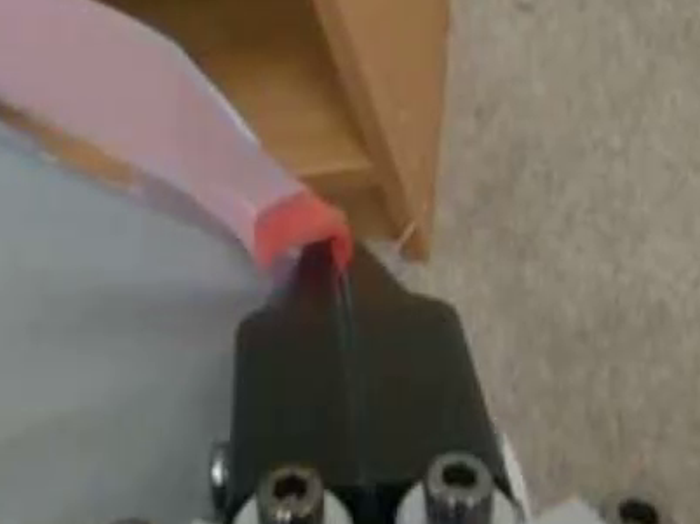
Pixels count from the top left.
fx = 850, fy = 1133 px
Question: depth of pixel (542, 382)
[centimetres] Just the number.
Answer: 47.6

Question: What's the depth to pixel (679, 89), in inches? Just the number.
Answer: 20.6

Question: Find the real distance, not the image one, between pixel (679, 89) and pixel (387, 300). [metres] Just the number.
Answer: 0.444

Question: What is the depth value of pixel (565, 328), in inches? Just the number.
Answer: 19.1

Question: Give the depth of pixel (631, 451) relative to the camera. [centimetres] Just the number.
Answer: 44.5

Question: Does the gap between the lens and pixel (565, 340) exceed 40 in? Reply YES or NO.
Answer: NO.

